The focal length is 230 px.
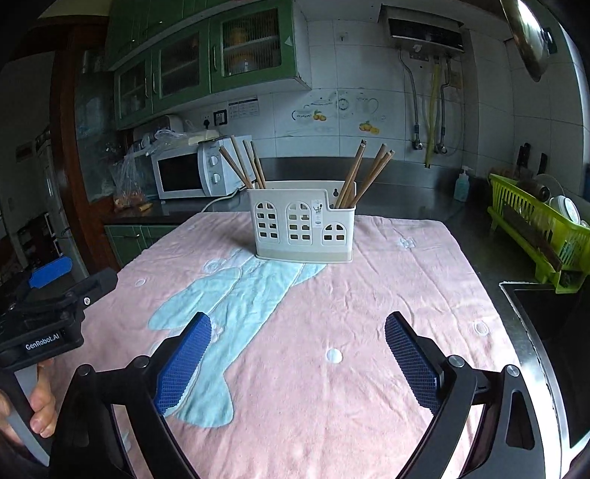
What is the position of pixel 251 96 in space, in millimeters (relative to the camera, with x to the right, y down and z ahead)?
(-231, -765, 1047)

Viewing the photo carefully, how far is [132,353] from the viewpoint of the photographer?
0.804 feet

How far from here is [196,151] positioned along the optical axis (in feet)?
2.852

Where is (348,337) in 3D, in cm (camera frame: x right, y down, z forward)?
(7.0, 12.7, 27.7)

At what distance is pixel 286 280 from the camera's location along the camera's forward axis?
1.302 feet

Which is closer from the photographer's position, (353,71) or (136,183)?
(353,71)

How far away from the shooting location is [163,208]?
37.15 inches

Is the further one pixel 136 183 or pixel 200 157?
pixel 136 183

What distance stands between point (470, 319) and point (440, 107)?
3.423 feet

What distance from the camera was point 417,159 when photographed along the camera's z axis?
99.8 centimetres

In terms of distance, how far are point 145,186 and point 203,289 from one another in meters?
1.092

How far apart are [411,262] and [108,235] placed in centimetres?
143.6

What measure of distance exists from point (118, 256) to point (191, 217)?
79.1 cm

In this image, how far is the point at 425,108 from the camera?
860 millimetres

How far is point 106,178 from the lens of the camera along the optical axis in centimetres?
105.6

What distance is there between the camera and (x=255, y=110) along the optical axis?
1.080 metres

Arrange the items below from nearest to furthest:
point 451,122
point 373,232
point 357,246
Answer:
point 357,246, point 373,232, point 451,122

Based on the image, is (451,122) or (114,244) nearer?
(451,122)

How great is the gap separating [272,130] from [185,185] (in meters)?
0.526

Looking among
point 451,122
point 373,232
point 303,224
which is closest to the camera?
point 303,224

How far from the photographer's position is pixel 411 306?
0.311 metres

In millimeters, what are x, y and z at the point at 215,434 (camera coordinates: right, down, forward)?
(-82, 197, 162)

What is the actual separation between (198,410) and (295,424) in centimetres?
10.8
